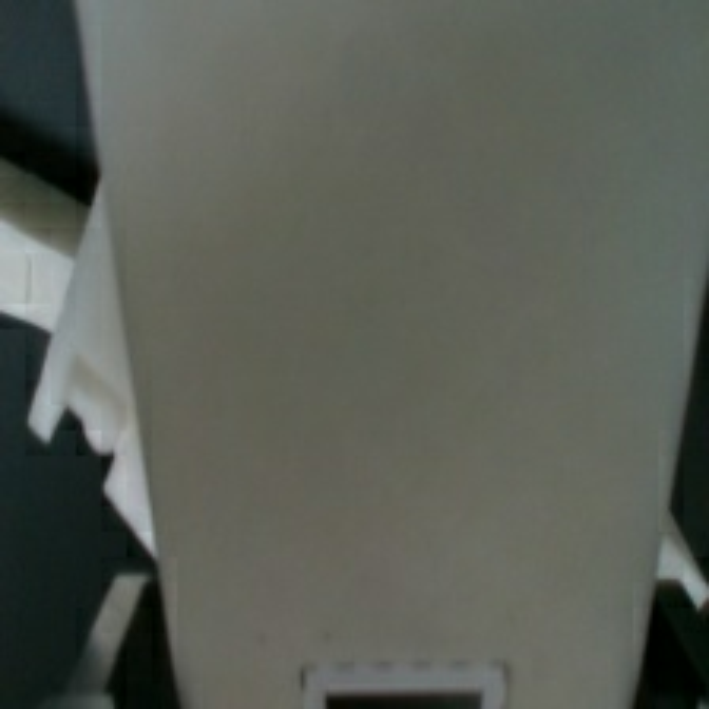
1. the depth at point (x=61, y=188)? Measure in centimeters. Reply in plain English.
Along the camera's viewing axis, point (x=61, y=188) is 20.9 cm out.
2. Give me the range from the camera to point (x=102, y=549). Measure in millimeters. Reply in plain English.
Along the camera's viewing axis, point (x=102, y=549) is 256 mm out.
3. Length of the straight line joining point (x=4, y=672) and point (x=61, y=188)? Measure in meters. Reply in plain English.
The 3D distance between point (x=4, y=672) and point (x=61, y=188) comes to 0.168 m.
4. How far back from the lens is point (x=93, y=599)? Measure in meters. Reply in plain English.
Relative to the camera, point (x=93, y=599) sits at a depth of 0.261 m.
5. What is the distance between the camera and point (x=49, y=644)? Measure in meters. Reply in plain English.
The distance between the lens and point (x=49, y=644) is 0.268 m.
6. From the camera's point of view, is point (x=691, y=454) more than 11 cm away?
yes
